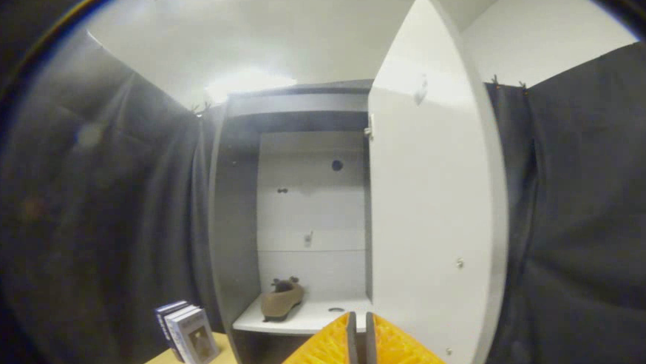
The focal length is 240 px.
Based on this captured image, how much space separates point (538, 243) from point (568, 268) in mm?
200

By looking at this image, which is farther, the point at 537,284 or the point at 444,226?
the point at 537,284

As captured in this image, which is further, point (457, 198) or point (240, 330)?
point (240, 330)

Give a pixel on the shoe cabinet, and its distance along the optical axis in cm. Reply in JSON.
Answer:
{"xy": [239, 237], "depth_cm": 60.0}

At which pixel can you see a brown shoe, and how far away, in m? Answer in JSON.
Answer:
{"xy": [281, 299], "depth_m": 0.488}

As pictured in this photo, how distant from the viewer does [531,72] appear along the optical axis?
0.740 m

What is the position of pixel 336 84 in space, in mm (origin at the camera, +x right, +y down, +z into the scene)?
(22, -262, 527)

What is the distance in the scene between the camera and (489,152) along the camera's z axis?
0.113 meters

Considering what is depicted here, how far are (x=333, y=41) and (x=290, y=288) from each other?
1843mm

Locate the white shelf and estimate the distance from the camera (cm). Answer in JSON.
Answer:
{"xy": [320, 316], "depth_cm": 51.1}

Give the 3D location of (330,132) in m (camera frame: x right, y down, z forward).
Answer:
(0.022, -0.197, 0.818)

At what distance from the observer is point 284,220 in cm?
76.5

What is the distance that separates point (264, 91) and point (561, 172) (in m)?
1.057

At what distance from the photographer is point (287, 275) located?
0.728m

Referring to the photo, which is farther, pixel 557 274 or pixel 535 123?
pixel 535 123

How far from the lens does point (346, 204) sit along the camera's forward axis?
0.769 m

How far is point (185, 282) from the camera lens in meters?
0.953

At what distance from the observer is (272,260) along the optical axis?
2.424ft

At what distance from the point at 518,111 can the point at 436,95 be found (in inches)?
39.98

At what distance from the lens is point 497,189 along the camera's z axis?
4.26 inches
